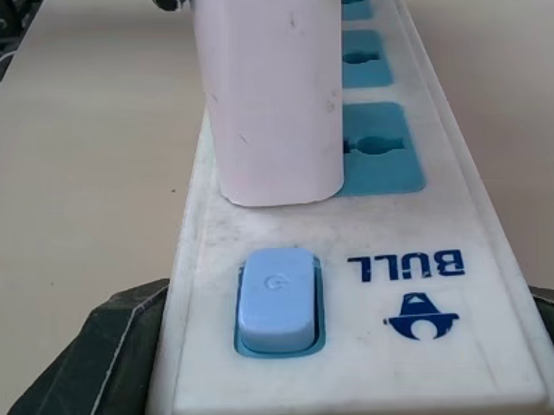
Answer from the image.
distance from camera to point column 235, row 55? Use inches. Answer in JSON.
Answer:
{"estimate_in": 3.2}
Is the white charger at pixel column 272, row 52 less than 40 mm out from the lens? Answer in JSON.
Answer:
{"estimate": false}
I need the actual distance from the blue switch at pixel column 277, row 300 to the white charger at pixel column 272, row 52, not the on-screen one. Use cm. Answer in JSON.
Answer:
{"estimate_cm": 3.6}
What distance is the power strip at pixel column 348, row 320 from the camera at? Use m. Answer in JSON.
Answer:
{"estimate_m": 0.078}
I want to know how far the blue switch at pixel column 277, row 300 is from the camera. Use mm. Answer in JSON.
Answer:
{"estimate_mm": 77}
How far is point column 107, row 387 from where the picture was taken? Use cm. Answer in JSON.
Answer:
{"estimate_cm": 6.2}
